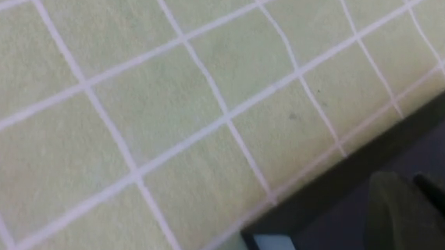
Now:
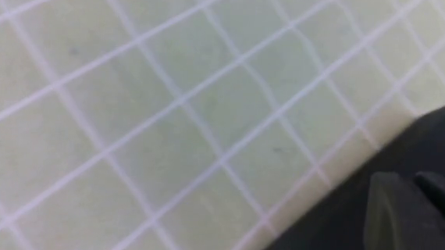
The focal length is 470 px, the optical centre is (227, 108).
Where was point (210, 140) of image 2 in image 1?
[213, 92]
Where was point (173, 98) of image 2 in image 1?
[174, 35]
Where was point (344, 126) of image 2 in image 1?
[374, 100]
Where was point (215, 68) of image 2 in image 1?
[229, 8]
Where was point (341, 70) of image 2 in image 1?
[377, 34]
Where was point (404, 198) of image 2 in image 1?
on the gripper
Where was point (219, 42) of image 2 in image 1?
out of view
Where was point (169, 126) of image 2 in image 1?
[164, 68]
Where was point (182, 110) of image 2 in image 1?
[182, 52]
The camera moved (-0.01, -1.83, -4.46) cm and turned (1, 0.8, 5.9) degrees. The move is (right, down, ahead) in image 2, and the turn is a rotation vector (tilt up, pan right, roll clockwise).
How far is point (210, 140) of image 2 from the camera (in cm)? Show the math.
In image 1: (213, 92)
Lens distortion: small
Corrected for the turn = (213, 92) rotated by (-1, -0.8, -5.9) degrees = (205, 102)
Shift in y = 102 - 140 = -38 px
Pixels from centre = 102 - 108 = -6 px
Depth = (focal length · move down - pixels from centre · move ahead) / shift = (470 · (-1.83) - (-6) · (-4.46)) / (-38) = (-860.1 - 26.76) / (-38) = -886.86 / (-38) = 23.3 cm
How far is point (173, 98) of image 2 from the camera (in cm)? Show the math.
In image 1: (174, 35)
Lens distortion: small
Corrected for the turn = (174, 35) rotated by (-1, -0.8, -5.9) degrees = (161, 49)
Shift in y = 49 - 98 = -49 px
Pixels from centre = 49 - 108 = -59 px
Depth = (focal length · move down - pixels from centre · move ahead) / shift = (470 · (-1.83) - (-59) · (-4.46)) / (-49) = (-860.1 - 263.14) / (-49) = -1123.24 / (-49) = 22.9 cm
